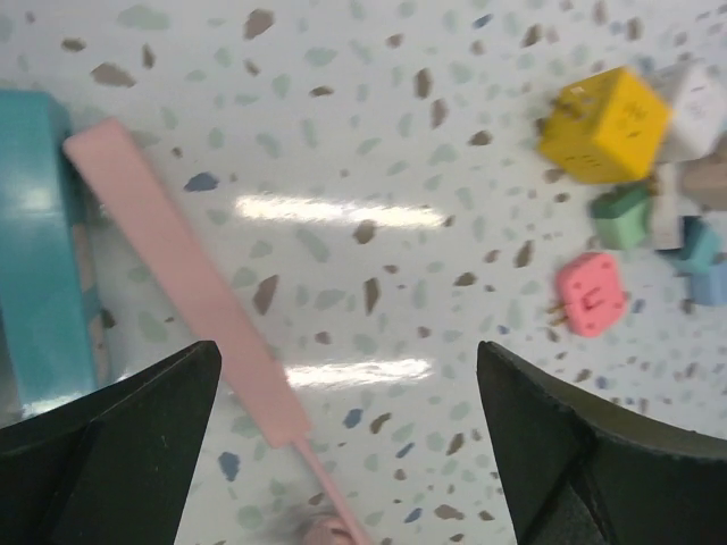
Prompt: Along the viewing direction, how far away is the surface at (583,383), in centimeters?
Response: Roughly 40.2 centimeters

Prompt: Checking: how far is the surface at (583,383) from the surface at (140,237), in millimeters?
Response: Roughly 378 millimeters

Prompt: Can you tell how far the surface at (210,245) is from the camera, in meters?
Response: Roughly 0.272 meters

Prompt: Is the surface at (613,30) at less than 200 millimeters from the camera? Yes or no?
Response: No

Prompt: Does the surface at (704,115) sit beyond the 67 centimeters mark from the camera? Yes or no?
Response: No

